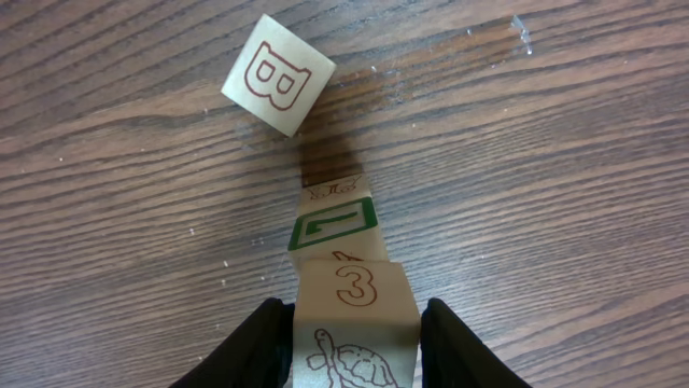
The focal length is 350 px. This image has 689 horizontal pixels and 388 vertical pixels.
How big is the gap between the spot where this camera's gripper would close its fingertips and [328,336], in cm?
1.3

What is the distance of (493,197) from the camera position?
167 millimetres

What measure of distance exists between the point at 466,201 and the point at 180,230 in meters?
0.139

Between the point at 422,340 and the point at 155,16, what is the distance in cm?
15.4

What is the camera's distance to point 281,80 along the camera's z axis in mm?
119

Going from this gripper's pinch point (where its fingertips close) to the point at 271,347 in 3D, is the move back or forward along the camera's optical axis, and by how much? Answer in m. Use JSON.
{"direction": "back", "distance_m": 0.017}

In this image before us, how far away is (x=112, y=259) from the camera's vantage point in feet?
0.566

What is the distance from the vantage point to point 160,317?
0.602 feet

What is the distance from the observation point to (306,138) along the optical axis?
15.7cm

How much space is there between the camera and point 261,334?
7.2cm

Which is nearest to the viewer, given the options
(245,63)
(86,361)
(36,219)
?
(245,63)

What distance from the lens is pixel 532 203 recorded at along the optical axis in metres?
0.169

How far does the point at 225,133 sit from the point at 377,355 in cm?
11.4

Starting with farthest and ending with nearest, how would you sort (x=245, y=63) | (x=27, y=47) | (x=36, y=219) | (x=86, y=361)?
(x=86, y=361) > (x=36, y=219) > (x=27, y=47) > (x=245, y=63)

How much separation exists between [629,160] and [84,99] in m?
0.247

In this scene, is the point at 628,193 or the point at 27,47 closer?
the point at 27,47

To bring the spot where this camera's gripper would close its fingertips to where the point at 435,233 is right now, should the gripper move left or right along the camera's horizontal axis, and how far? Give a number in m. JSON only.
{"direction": "right", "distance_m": 0.045}

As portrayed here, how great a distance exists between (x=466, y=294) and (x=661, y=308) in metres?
0.110

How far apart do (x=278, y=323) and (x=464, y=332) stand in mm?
42

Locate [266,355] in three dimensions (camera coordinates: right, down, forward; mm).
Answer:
(-17, 35, 75)

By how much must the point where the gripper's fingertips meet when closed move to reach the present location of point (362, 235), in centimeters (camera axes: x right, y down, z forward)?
(0.6, -2.1, 1.4)

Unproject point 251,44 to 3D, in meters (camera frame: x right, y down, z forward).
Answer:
(-0.031, -0.050, 0.115)

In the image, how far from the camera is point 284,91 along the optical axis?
12.0 cm

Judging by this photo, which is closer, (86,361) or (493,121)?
(493,121)

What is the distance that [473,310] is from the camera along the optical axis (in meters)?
0.188

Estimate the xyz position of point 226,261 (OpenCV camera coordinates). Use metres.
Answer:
(-0.060, 0.033, 0.174)
